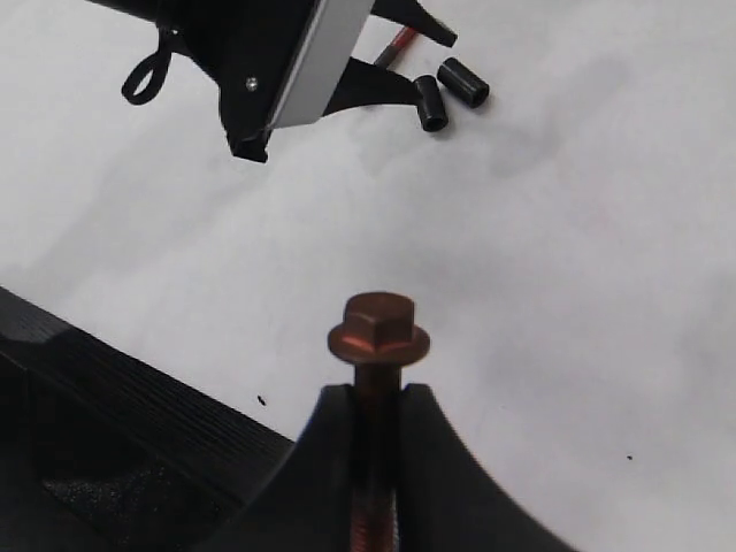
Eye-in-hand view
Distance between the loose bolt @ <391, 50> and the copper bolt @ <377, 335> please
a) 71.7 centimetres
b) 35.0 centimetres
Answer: b
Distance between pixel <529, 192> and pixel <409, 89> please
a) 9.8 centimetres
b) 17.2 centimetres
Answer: a
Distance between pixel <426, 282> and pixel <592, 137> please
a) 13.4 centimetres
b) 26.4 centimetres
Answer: a
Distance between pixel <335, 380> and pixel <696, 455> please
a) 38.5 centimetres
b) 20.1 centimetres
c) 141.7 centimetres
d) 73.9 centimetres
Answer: b
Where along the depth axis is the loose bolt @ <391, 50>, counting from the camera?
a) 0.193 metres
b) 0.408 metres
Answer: b
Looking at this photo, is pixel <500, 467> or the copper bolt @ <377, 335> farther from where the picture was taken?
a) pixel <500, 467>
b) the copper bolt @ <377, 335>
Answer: a
